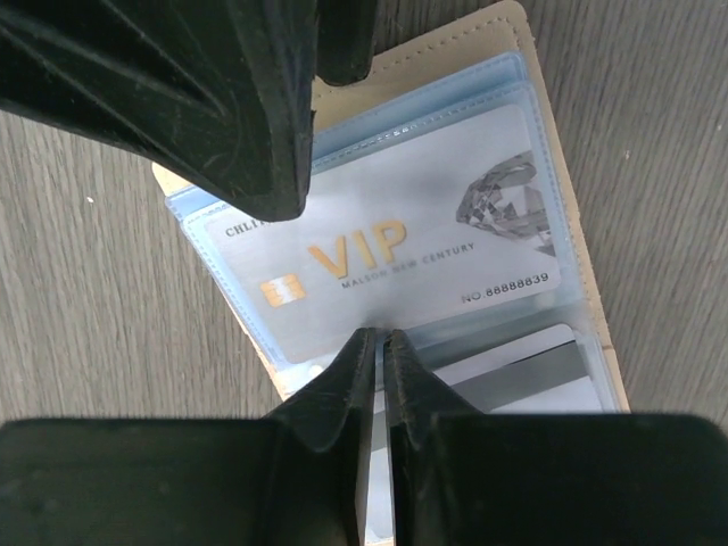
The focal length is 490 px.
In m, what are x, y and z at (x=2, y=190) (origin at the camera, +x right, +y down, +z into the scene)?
(-0.103, -0.024, 0.145)

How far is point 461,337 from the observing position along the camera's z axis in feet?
0.47

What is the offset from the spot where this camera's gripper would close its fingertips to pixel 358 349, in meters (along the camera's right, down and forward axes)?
(-0.005, -0.001, -0.028)

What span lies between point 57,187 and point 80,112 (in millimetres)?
80

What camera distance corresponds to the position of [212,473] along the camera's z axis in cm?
3.2

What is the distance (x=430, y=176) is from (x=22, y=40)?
0.277ft

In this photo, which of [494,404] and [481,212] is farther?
[494,404]

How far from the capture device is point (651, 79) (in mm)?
119

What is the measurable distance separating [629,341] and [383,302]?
3.05 inches

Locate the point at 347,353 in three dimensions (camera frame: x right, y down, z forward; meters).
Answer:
(-0.004, 0.020, 0.120)

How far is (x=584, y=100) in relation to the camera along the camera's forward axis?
0.12 metres

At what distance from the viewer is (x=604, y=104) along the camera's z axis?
12.2 centimetres

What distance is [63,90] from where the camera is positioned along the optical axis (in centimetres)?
7.5

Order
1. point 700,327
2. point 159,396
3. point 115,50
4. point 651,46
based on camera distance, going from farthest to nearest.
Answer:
point 159,396, point 700,327, point 651,46, point 115,50

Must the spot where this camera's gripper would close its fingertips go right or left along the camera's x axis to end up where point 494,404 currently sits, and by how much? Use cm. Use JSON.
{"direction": "right", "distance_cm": 3.6}

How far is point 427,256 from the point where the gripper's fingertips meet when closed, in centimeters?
3.2

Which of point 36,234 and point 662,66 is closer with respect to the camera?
point 662,66

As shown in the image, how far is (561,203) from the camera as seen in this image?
4.94 inches

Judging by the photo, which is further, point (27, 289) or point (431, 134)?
point (27, 289)

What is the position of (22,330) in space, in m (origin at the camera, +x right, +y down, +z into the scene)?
(-0.111, 0.019, 0.163)

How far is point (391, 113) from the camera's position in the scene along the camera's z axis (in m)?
0.12

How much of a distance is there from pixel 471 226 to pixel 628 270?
0.165ft

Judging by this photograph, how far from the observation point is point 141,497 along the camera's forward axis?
3.1 centimetres

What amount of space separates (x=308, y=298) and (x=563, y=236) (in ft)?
0.24

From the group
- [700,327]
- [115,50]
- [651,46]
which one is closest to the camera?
[115,50]

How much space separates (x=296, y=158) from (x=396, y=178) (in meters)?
0.05

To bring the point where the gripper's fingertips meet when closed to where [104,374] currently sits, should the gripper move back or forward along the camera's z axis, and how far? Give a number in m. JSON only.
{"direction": "forward", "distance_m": 0.018}
